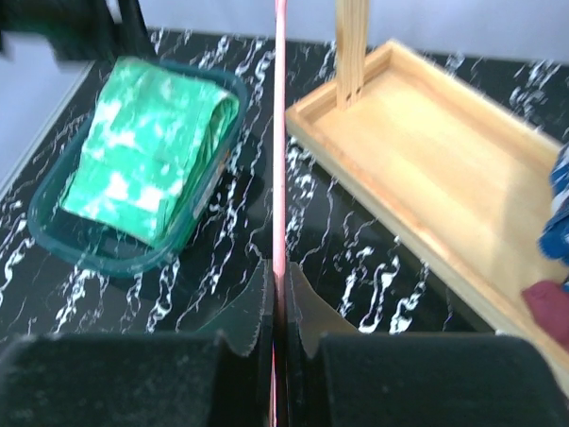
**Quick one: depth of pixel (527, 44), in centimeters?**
62.0

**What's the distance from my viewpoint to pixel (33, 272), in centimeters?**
57.9

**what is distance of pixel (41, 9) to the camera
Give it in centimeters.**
33.0

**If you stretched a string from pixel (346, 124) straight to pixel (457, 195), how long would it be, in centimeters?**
21.0

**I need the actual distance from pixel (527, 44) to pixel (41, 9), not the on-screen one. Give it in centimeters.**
69.5

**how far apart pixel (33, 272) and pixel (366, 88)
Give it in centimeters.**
63.0

